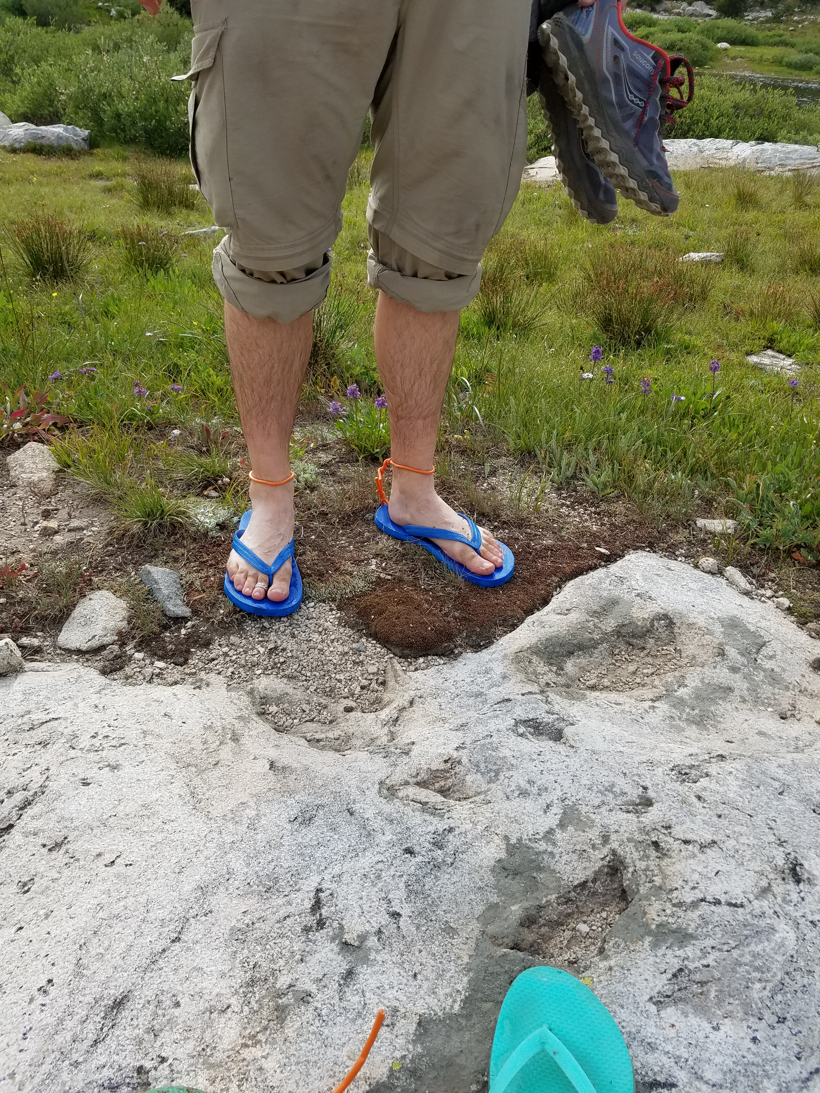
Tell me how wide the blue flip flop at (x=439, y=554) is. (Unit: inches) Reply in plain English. The blue flip flop at (x=439, y=554) is roughly 3.7 in across.
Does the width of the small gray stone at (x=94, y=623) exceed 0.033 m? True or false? True.
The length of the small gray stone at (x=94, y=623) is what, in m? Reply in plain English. Along its longest axis, the small gray stone at (x=94, y=623) measures 0.115 m.
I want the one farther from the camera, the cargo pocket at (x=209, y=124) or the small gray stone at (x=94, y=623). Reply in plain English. Checking the cargo pocket at (x=209, y=124) against the small gray stone at (x=94, y=623), the farther from the camera turns out to be the small gray stone.
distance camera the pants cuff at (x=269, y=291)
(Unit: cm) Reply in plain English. The pants cuff at (x=269, y=291) sits 131.1 cm from the camera.
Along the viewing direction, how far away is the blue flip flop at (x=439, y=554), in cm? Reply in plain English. The blue flip flop at (x=439, y=554) is at a depth of 157.1 cm.
